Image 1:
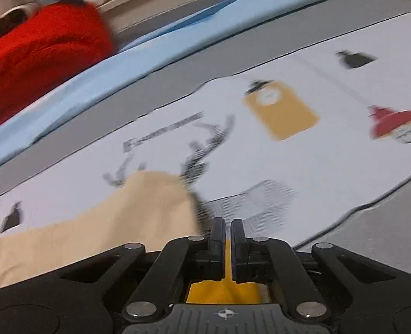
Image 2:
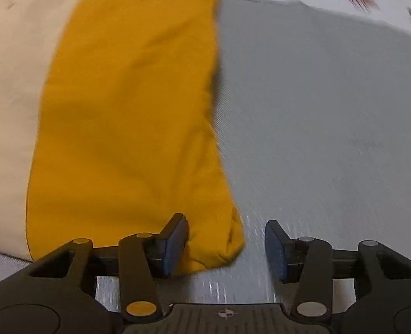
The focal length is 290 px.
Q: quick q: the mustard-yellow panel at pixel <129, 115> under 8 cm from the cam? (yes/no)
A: No.
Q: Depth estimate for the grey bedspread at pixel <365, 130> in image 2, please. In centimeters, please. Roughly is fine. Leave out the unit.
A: 20
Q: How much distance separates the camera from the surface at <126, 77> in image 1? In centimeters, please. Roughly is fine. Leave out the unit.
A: 59
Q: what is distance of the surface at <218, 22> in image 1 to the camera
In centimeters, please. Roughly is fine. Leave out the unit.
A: 64
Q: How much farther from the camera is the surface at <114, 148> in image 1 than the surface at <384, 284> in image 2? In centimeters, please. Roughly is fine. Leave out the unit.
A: 36
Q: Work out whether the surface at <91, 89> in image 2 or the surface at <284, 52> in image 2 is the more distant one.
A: surface at <284, 52> in image 2
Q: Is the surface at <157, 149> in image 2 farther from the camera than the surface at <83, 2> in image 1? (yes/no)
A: No.
